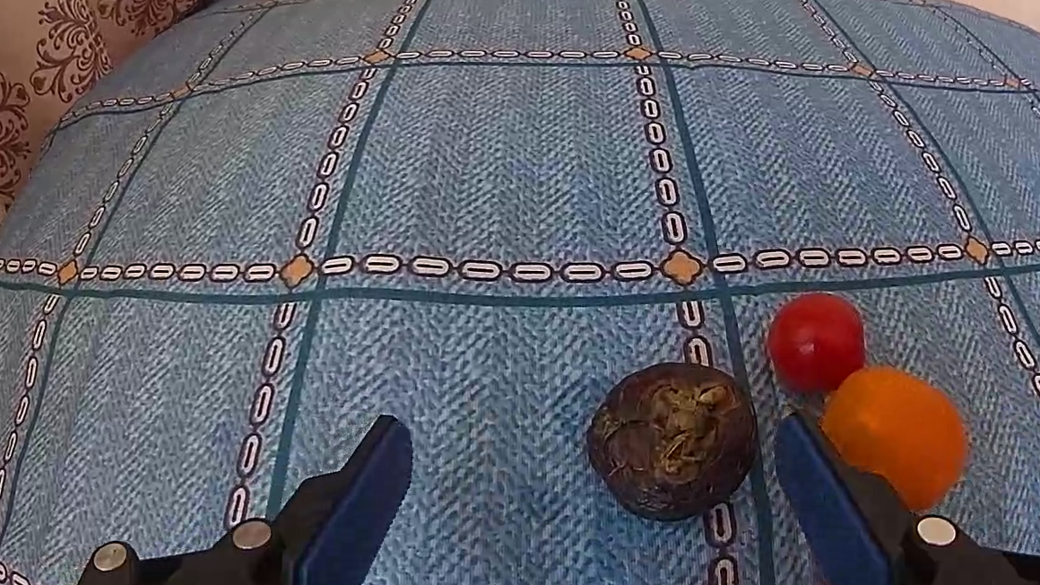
(1) For my lab report, what is the width of the dark brown fruit? No need to be exact.
Solution: 4 cm
(2) At what distance from the camera does the blue checked cloth appear? No need to be exact.
Solution: 19 cm
